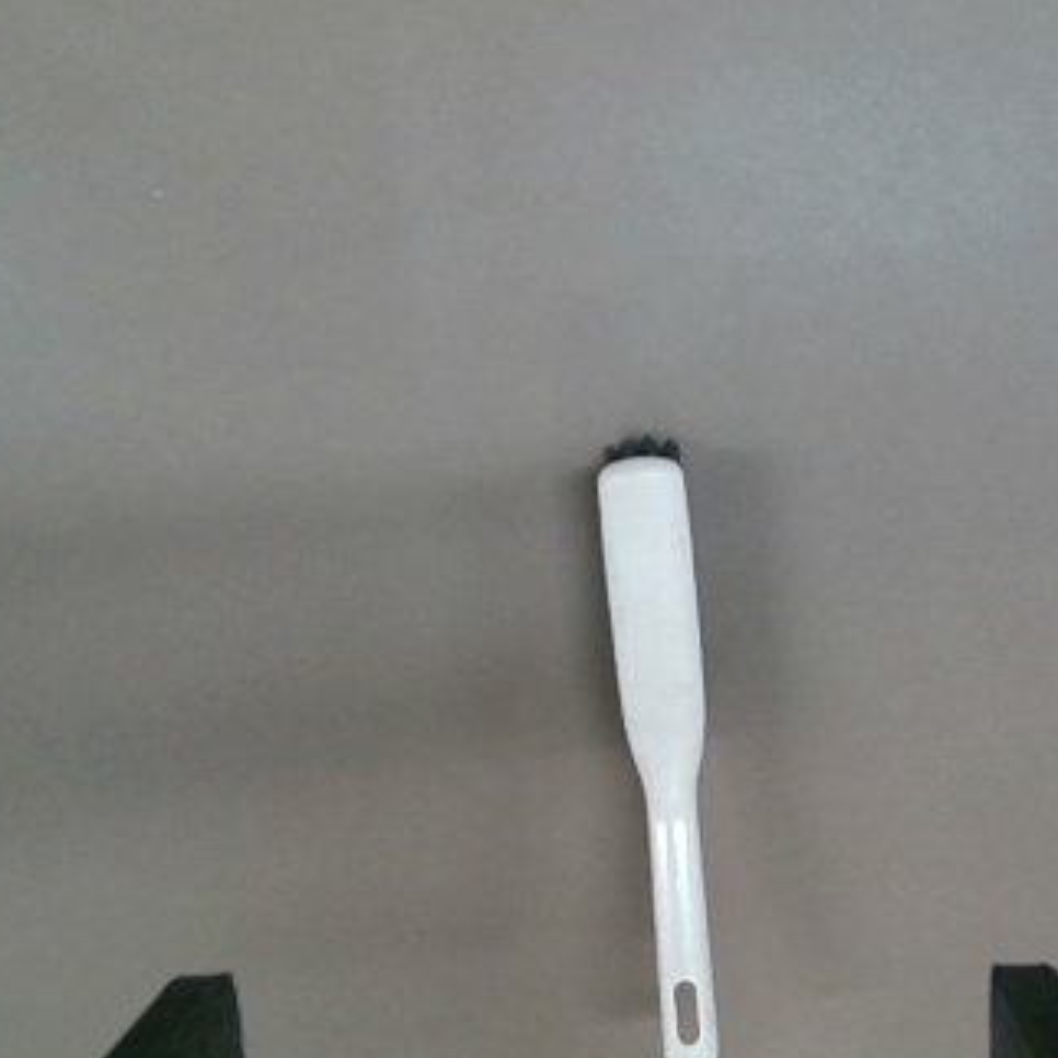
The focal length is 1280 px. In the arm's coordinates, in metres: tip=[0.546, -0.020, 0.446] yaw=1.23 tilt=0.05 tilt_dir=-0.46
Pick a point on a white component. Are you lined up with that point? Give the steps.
White component: pixel (645, 524)
Going straight down, the gripper lands at: (673, 515)
Gap right in the picture ≈ -0.012 m
Gap up in the picture ≈ -0.004 m
Picture right, in the arm's axes = (cos(yaw), sin(yaw)) = (cos(1.23), sin(1.23)) = (0.334, 0.942)
Picture up, in the arm's axes = (-sin(yaw), cos(yaw)) = (-0.942, 0.334)
Move = gap right · picture right + gap up · picture up = -0.012 · (0.334, 0.942) + (-0.004) · (-0.942, 0.334) = (0.000, -0.013) m
New position = tip + move = (0.546, -0.020) + (0.000, -0.013) = (0.546, -0.033) m
Distance to move = √(0.000² + (-0.013)²) = 0.013 m
Lined up (within 0.02 m)? 0.013 < 0.02, so yes
